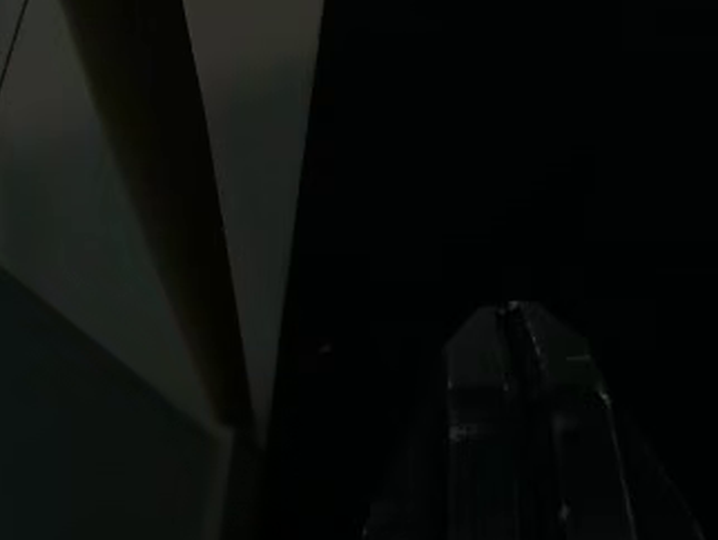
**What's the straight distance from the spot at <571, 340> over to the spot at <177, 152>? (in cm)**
About 39.8 centimeters.

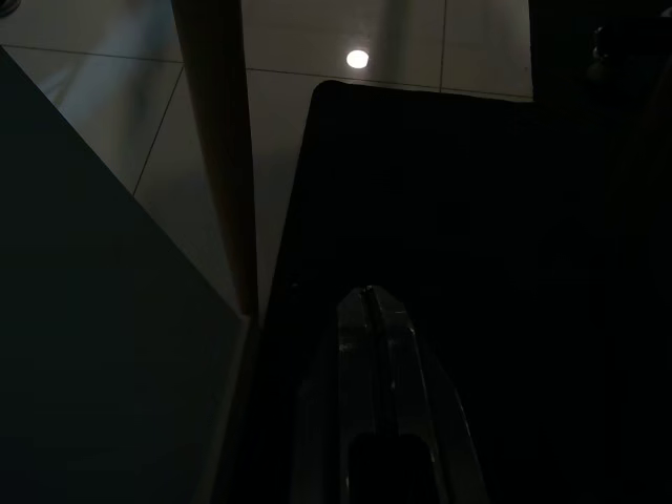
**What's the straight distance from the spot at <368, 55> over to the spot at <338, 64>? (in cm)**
About 7.4 centimeters.

